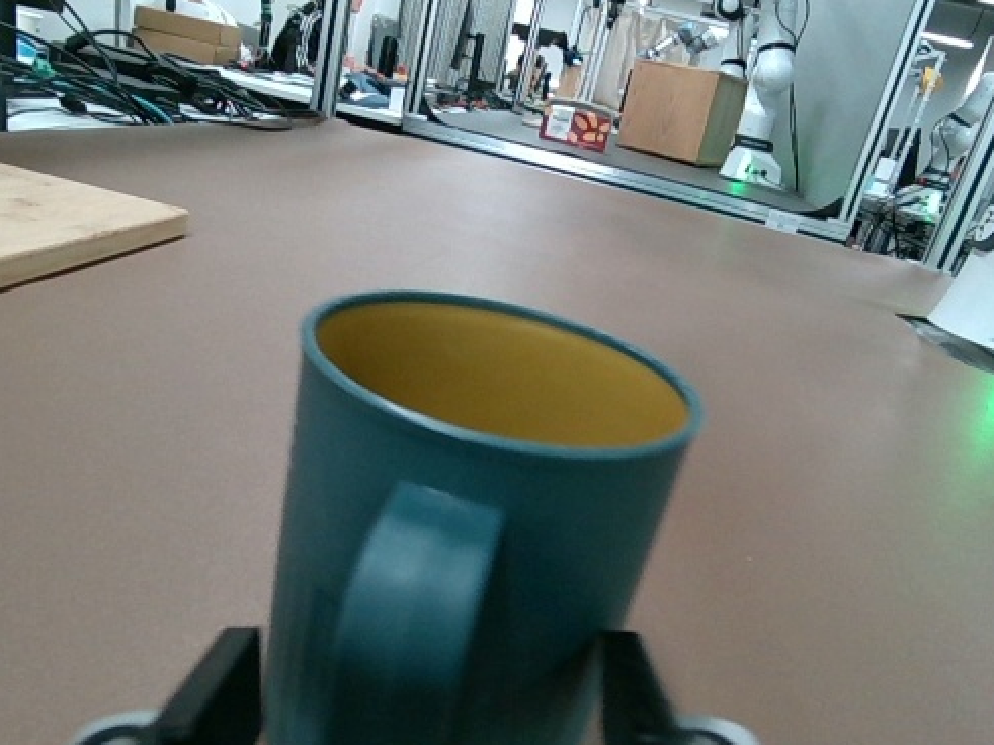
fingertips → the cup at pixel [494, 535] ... 6.1cm.
